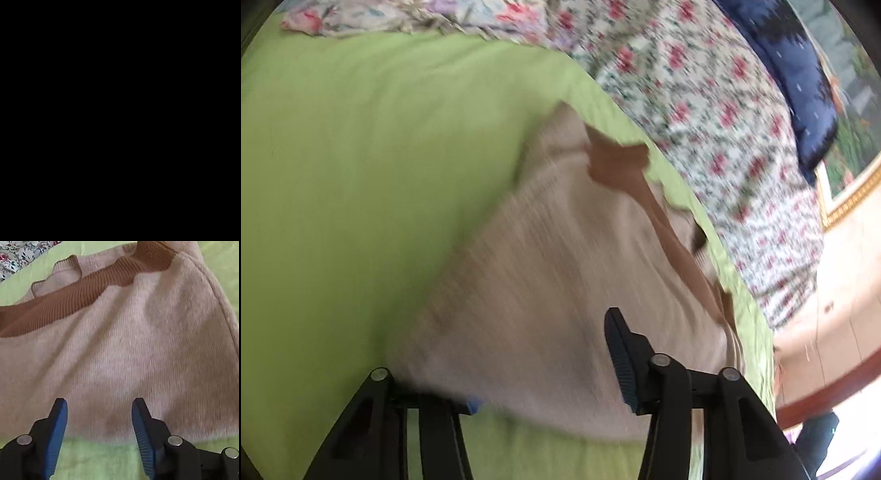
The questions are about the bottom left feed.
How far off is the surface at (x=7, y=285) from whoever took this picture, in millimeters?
497 mm

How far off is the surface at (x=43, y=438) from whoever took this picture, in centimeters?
8 cm

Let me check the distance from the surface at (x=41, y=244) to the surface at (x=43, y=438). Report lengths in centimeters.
55 cm

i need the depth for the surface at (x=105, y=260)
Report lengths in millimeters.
300 mm

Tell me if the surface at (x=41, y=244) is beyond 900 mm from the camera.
no

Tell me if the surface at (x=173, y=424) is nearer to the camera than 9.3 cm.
no

